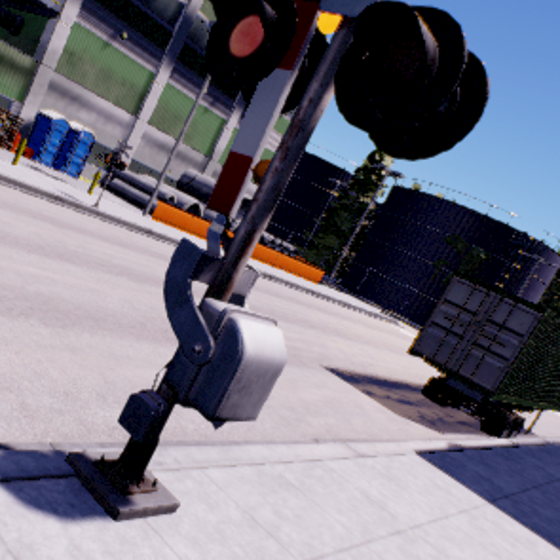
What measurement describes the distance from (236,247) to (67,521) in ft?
7.23

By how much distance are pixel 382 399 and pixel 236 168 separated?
39.8 feet

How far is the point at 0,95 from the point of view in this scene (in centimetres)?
3153

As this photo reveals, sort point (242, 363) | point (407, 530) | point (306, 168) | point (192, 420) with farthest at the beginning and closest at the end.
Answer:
1. point (306, 168)
2. point (192, 420)
3. point (407, 530)
4. point (242, 363)

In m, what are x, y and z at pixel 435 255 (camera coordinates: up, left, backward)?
(2.31, -14.57, -64.44)

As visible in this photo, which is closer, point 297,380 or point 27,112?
point 297,380

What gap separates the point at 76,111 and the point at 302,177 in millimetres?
42315

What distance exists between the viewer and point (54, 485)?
162 inches

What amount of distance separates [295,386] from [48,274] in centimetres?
532

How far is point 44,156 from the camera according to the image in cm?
3296

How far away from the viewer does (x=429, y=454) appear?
1127 centimetres

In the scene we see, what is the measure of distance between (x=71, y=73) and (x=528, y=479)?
31.4m

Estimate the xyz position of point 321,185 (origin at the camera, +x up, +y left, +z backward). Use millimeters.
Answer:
(11241, -4311, -75580)

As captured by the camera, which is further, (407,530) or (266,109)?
(407,530)

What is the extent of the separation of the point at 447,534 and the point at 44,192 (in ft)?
58.4

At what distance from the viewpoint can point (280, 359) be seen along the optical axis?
4270 millimetres

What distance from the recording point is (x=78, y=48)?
34023 millimetres

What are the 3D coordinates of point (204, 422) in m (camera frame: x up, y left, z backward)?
(-1.84, 1.01, -7.73)

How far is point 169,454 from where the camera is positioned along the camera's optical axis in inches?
220

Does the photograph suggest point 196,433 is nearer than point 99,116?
Yes

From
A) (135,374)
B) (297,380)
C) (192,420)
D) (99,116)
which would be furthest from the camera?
(99,116)

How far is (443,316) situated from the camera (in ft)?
54.0

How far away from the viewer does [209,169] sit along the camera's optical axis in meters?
46.4
